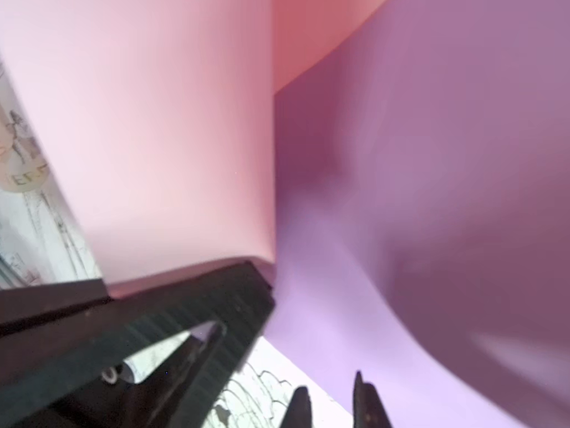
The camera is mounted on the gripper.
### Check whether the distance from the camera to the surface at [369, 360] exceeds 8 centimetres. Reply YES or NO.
YES.

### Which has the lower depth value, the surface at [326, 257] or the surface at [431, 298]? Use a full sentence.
Between the surface at [326, 257] and the surface at [431, 298], the one more in the foreground is the surface at [431, 298].

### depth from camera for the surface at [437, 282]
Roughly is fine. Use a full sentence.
The surface at [437, 282] lies at roughly 12 centimetres from the camera.

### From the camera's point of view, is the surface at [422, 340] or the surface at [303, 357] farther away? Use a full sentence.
Comparing the surface at [303, 357] with the surface at [422, 340], the object at greater depth is the surface at [303, 357].

